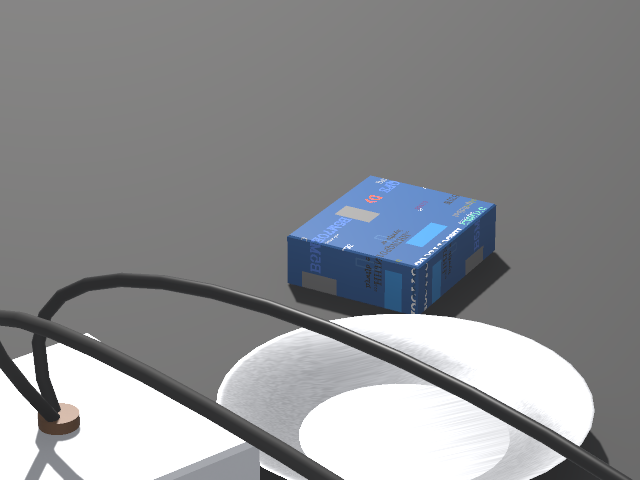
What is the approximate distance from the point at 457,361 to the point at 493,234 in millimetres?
134

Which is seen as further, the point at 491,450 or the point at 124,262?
the point at 124,262

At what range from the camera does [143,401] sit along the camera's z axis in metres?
0.91

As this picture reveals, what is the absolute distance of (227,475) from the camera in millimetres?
880

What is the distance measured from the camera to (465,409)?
3.299ft

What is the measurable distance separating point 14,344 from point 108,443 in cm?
19.8

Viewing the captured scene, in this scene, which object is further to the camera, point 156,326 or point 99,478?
point 156,326

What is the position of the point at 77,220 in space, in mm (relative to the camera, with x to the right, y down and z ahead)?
(-124, -10, 1190)

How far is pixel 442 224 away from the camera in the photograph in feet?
3.68

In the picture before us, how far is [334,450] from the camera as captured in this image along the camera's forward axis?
38.38 inches

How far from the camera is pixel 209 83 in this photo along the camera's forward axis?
53.55 inches

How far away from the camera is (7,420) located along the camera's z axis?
899 millimetres

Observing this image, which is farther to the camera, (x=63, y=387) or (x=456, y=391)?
(x=63, y=387)

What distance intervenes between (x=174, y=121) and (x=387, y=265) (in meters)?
0.26

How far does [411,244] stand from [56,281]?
174 millimetres

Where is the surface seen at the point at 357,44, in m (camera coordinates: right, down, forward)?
(0.023, -0.119, 1.417)

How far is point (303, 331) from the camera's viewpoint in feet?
3.40
